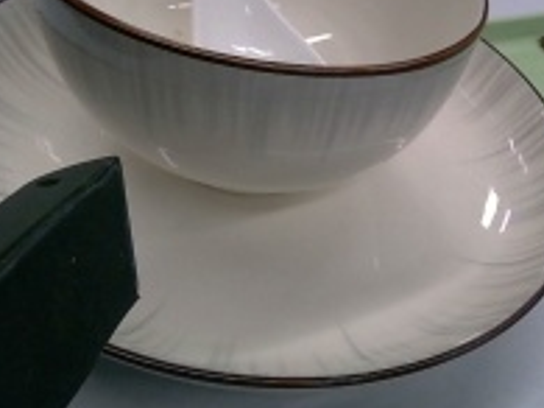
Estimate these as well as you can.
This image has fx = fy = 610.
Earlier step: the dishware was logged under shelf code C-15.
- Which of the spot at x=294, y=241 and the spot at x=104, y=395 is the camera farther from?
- The spot at x=294, y=241.
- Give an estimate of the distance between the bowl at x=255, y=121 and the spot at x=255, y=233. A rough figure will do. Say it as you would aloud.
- Six centimetres.
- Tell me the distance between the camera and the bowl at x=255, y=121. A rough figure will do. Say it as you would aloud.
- Thirteen centimetres.
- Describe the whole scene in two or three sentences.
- A pale glazed bowl with a dark brown rim sits on a wide, matching dish with soft grey streaks. Something white and smooth rests inside the bowl, and a dark, angular piece, probably part of the gripper, comes in from the left. A bit of light green shows in the upper right corner.
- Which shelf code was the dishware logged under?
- Shelf code C-15
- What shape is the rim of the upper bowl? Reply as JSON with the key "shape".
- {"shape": "round"}
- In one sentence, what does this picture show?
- It is a close-up of a white bowl with a brown rim resting on a larger matching dish, with a dark angular piece at the left edge.
